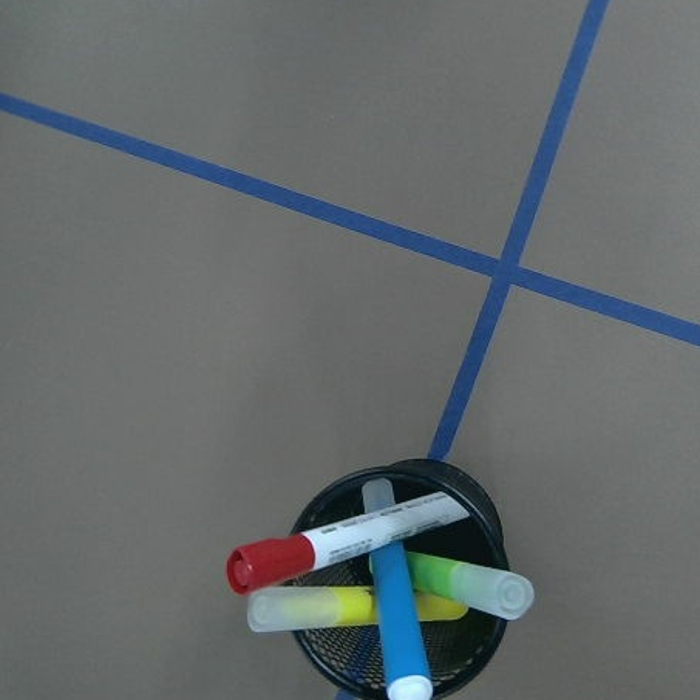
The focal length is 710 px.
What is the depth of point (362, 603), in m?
0.252
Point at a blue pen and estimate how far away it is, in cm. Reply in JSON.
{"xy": [405, 660], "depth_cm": 22.2}
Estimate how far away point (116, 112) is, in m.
0.391
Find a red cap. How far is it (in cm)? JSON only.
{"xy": [265, 563], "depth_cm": 22.0}
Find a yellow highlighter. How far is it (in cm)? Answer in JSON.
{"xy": [275, 609], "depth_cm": 23.8}
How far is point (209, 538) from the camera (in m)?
0.357
